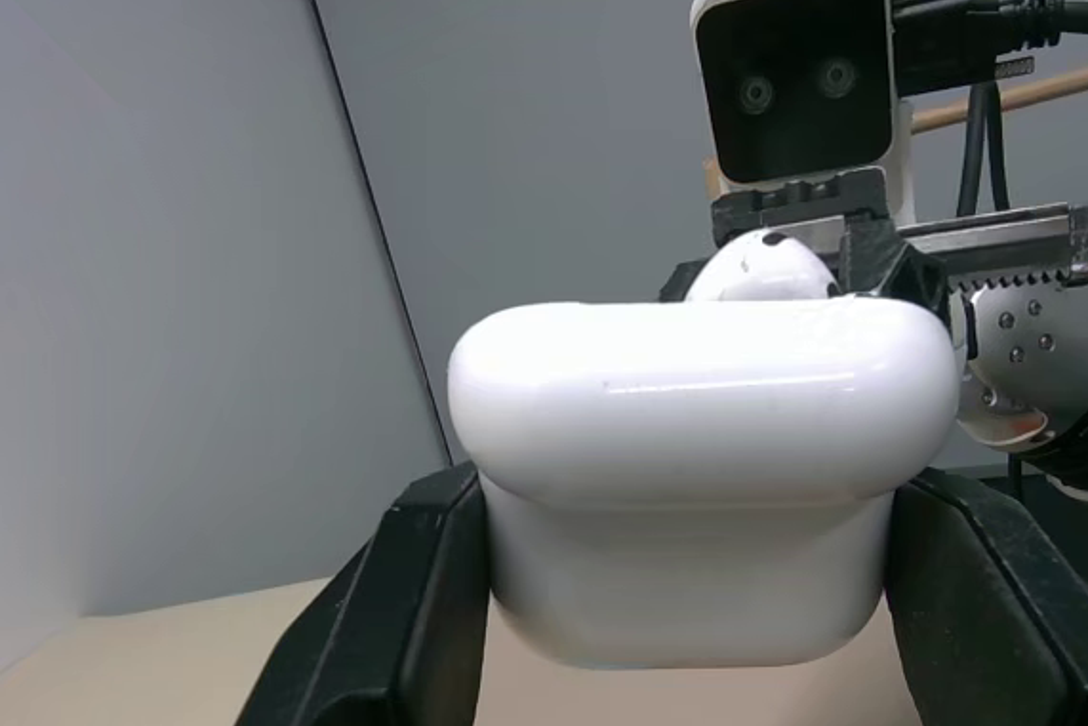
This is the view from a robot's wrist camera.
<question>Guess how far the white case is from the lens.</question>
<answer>around 2.9 inches</answer>
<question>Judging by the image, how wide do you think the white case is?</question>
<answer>around 1.8 inches</answer>
